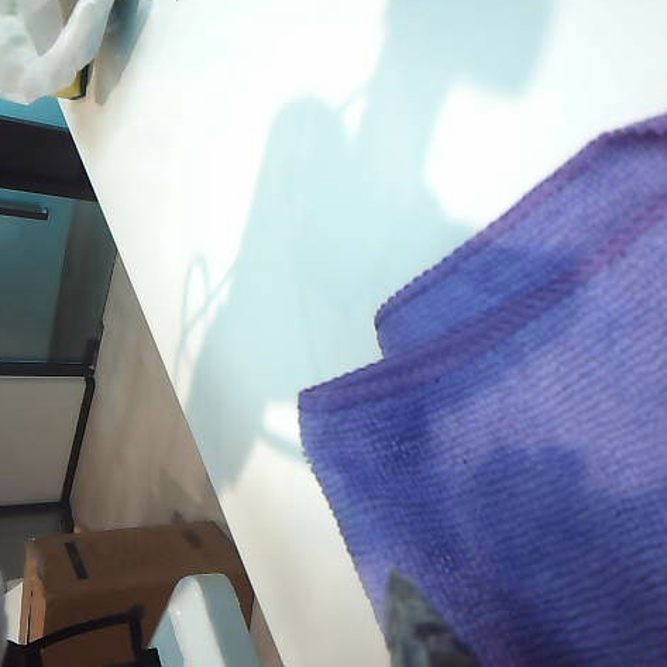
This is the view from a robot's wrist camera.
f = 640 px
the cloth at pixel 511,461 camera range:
6 inches
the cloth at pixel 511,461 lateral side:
right
